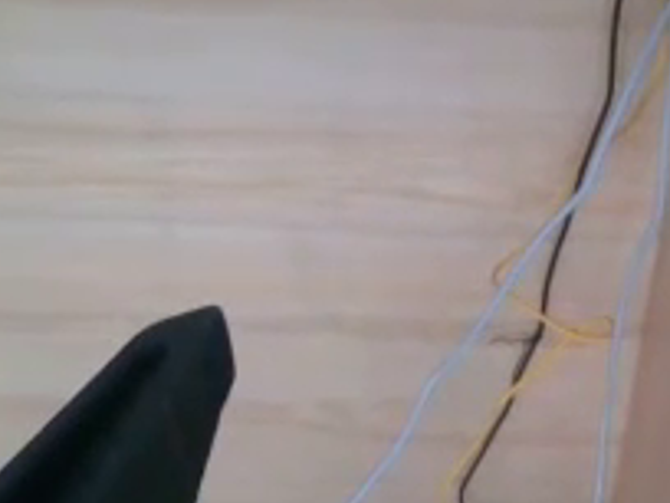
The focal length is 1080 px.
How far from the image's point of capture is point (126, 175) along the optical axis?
0.930m

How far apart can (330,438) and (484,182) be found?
342mm

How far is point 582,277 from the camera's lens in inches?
36.25

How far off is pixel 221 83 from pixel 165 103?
4.8 centimetres

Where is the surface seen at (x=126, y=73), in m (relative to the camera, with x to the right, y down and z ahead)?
(-0.146, -0.127, 0.872)

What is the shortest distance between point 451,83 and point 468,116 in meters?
0.029

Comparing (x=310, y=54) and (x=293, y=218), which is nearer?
(x=310, y=54)

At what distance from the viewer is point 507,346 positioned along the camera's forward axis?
0.994m

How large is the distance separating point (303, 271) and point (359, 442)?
218 mm

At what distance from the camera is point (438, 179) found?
0.888m

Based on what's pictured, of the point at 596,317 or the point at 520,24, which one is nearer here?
the point at 520,24

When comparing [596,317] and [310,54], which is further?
[596,317]

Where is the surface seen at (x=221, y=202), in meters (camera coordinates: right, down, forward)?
(-0.086, -0.037, 0.933)

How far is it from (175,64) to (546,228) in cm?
30.9

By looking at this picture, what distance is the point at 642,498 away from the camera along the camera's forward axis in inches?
36.25

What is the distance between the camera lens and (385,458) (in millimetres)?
1099

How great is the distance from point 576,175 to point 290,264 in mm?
261

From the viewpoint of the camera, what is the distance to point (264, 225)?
3.098 ft

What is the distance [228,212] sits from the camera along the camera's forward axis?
939mm

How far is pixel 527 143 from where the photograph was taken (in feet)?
2.793

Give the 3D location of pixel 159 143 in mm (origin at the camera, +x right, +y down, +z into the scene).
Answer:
(-130, -80, 906)
